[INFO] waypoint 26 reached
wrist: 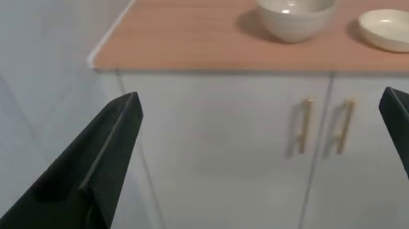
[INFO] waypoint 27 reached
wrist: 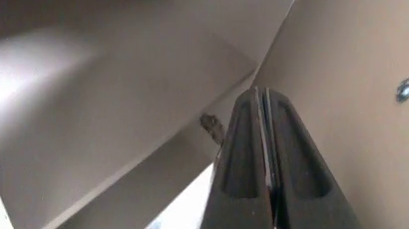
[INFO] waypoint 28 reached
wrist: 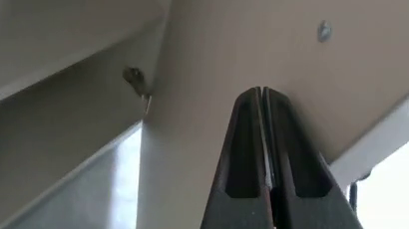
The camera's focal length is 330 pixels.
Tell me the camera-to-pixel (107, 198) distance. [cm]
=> Approx. 71.7 cm
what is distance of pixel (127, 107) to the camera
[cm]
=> Approx. 69.5 cm
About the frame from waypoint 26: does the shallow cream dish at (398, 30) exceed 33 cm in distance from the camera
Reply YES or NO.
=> YES
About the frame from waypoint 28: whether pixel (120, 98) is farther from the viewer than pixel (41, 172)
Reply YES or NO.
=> YES
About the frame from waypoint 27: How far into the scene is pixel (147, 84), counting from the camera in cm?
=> Approx. 41.6 cm
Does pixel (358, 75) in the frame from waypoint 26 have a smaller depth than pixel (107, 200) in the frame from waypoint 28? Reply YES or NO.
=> YES
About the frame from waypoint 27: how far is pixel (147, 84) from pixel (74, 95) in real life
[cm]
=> Approx. 8.4 cm
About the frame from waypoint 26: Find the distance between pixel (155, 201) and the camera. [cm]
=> Approx. 84.7 cm
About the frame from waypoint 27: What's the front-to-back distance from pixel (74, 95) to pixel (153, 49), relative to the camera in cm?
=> Approx. 8.1 cm
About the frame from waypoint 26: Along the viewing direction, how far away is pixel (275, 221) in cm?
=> Approx. 88.2 cm
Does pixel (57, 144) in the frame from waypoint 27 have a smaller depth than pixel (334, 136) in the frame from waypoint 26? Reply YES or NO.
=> YES
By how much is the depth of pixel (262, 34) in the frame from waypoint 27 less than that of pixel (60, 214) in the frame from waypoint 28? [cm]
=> 22.0 cm
